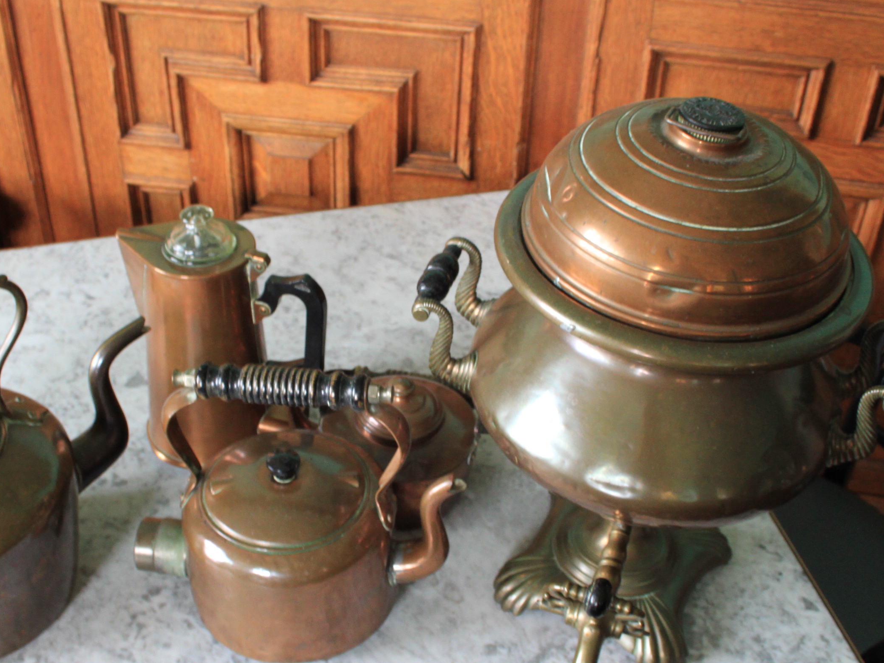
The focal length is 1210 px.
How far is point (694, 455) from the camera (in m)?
0.777
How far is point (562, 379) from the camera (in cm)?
79.5
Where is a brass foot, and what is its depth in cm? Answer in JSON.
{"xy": [637, 588], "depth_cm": 93.6}
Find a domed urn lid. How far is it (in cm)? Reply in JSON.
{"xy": [689, 222], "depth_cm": 72.2}
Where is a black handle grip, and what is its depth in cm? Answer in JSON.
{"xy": [310, 307], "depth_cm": 98.1}
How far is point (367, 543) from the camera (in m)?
0.851
